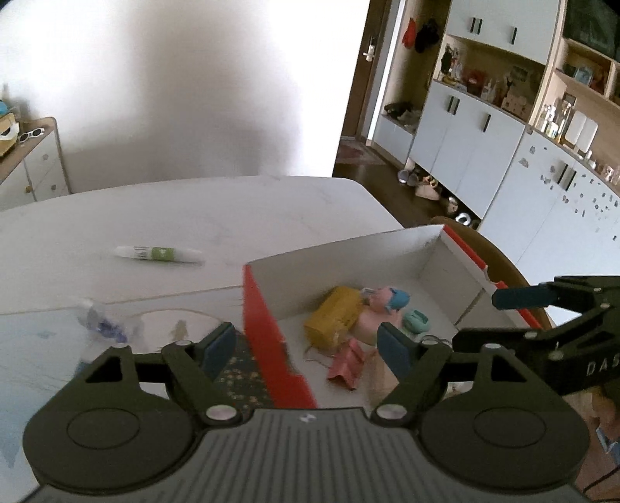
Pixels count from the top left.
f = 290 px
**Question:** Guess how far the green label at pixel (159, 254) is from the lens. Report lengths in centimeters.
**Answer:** 36.4

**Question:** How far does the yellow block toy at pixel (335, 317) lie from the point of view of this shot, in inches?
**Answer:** 12.1

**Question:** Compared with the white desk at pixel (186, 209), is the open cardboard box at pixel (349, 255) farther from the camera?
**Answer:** No

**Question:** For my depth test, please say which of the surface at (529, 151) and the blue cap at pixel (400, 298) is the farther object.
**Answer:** surface at (529, 151)

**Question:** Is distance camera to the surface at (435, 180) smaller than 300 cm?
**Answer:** Yes

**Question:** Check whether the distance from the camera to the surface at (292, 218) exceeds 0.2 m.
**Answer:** Yes

